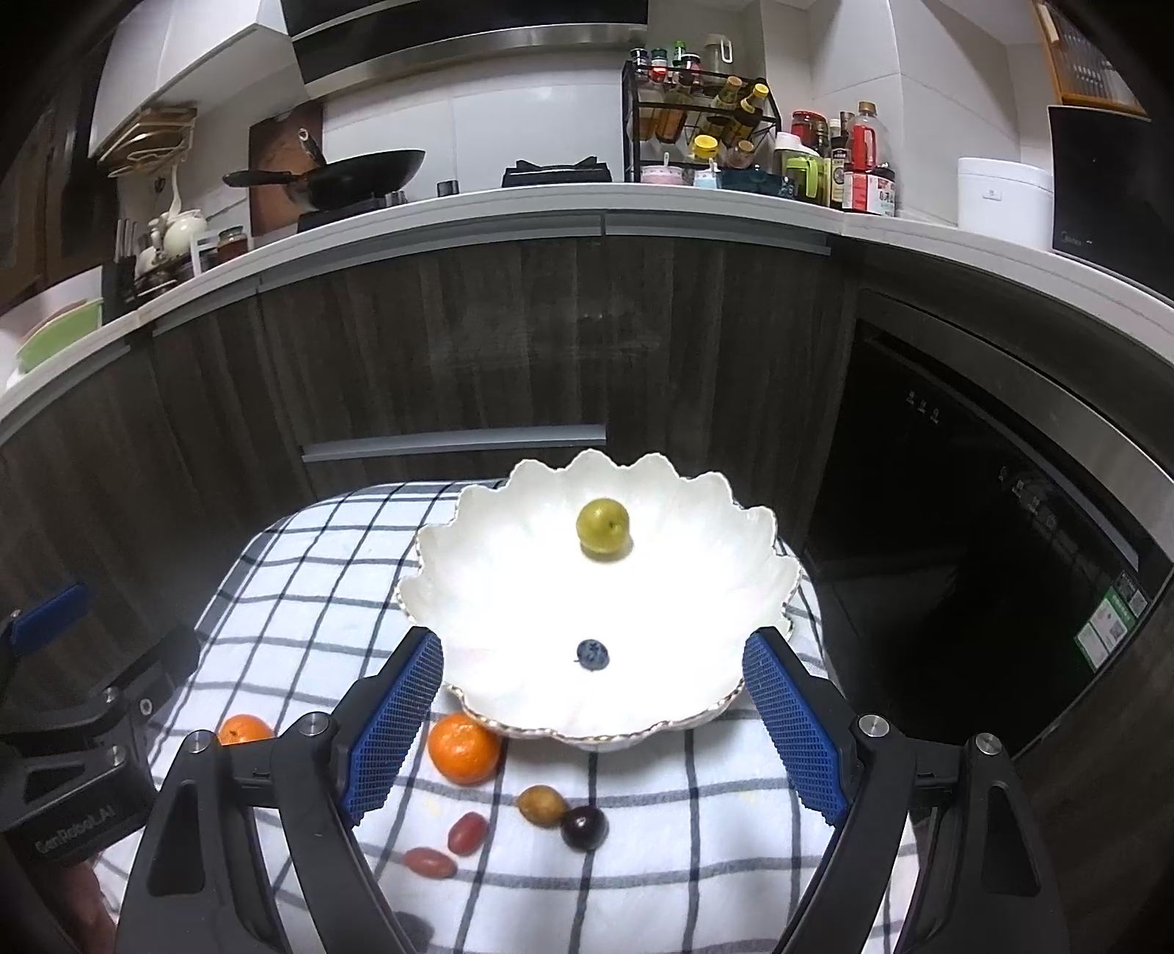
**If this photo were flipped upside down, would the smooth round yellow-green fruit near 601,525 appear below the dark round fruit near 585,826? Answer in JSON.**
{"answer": "yes"}

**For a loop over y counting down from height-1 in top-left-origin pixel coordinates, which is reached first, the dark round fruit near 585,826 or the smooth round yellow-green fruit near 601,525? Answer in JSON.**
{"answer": "the dark round fruit"}

